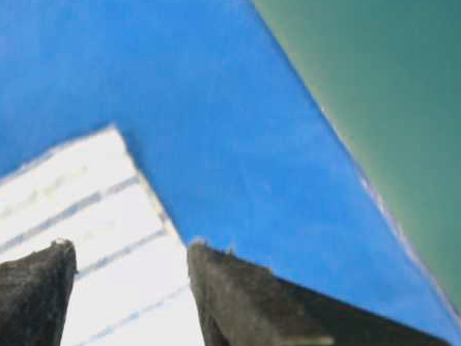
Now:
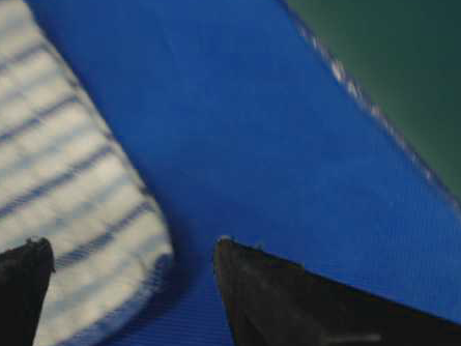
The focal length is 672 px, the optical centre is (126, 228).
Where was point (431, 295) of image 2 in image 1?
out of view
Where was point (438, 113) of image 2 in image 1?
[456, 262]
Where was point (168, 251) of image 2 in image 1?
out of view
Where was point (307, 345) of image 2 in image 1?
on the gripper
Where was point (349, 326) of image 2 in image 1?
on the gripper
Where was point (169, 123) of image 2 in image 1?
hidden
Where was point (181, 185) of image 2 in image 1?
hidden
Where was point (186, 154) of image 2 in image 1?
hidden
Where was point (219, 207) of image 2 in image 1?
hidden
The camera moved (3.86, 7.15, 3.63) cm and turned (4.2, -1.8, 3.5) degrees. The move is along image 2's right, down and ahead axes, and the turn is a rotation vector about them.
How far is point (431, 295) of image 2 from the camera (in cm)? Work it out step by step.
Match in image 1: out of view, so can't triangulate
Depth by eye: about 23.1 cm
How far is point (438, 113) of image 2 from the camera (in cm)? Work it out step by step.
Match in image 1: (456, 262)
Lens distortion: small
With the camera's turn undone = (456, 262) rotated by (-4.2, 1.8, -3.5) degrees = (488, 291)
Shift in y = 291 - 113 = 178 px
Pixels from centre = 291 - 228 = 63 px
Depth = (focal length * move down - pixels from centre * move ahead) / shift = (672 * 7.15 - 63 * 3.63) / 178 = (4804.8 - 228.69) / 178 = 4576.11 / 178 = 25.7 cm
